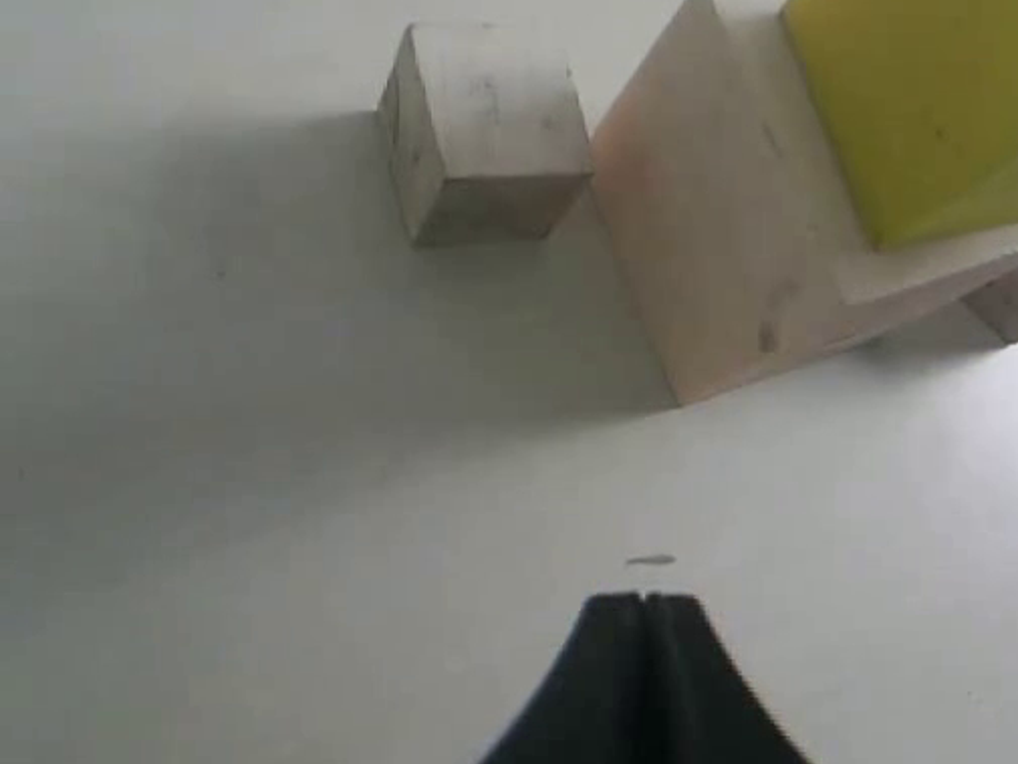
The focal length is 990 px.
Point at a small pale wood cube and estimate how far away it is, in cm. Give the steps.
Location: (480, 111)
Edge pixels: (478, 25), (492, 240)
Size in pixels = √((492 − 478)² + (240 − 25)²) = 215 px
Actual size ≈ 5.2 cm
Depth = focal length × actual size / size in pixels = 990 × 5.2 / 215 = 23.9 cm
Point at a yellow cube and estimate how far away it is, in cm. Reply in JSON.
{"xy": [982, 95], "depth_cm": 17.8}
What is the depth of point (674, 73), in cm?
23.3
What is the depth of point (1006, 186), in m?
0.193
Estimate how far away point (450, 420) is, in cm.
24.7
